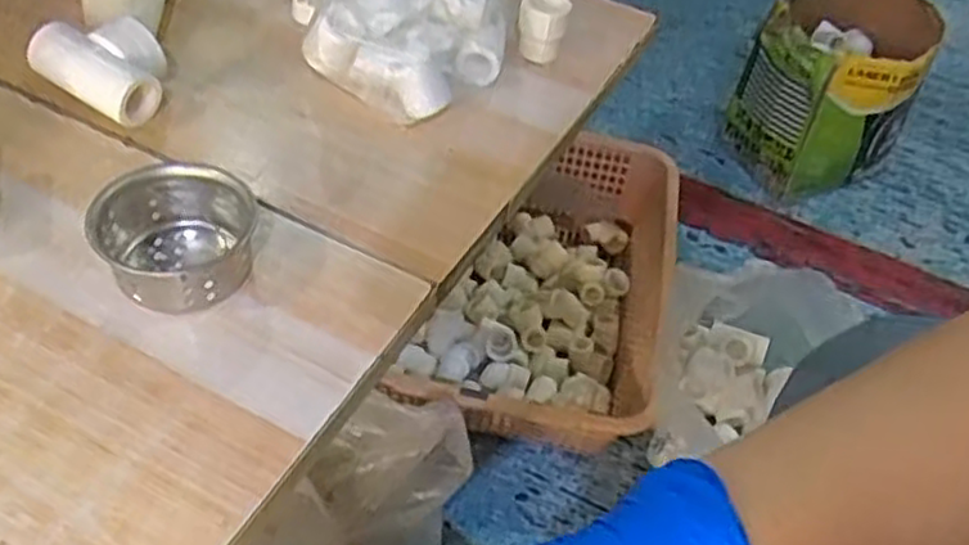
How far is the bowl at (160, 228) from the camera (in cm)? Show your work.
Endpoints: (83, 222), (258, 222)
Actual span: about 8.6 cm
Span in the image = 258 - 83 = 175 px
Focal length: about 870 px
Distance = focal length * actual span / span in the image = 870 * 8.6 / 175 = 42.8 cm
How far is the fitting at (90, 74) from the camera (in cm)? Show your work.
Endpoints: (27, 63), (167, 63)
Actual span: about 8.2 cm
Span in the image = 167 - 27 = 140 px
Distance = focal length * actual span / span in the image = 870 * 8.2 / 140 = 51.0 cm
